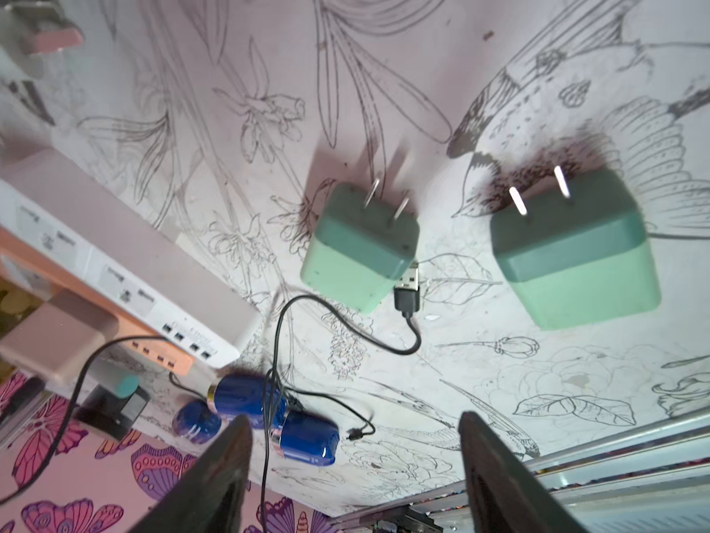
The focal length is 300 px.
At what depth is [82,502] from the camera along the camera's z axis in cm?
63.8

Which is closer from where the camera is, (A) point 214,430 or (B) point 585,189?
(B) point 585,189

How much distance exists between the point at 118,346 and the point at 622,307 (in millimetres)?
454

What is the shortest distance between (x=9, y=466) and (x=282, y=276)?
35.32 inches

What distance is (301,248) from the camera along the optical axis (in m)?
0.17

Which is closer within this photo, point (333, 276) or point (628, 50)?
point (628, 50)

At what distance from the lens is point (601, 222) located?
3.49 inches

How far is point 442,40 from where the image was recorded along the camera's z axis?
0.304 feet

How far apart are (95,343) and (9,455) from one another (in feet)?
2.54

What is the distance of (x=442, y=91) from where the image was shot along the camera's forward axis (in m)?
0.10

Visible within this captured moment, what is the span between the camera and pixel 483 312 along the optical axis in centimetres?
16.1

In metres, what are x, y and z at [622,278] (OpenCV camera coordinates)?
(0.086, 0.004, 0.097)

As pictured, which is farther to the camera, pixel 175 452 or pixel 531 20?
pixel 175 452

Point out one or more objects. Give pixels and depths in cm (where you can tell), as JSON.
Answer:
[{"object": "USB plug", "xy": [407, 285]}, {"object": "green adapter", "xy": [357, 245], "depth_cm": 11.9}]

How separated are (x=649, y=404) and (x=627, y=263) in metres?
0.14

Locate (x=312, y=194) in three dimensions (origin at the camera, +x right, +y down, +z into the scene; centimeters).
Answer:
(-2.1, -3.2, 14.3)

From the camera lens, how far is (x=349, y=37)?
3.89 inches

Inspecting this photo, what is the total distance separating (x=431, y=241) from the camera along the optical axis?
0.463ft
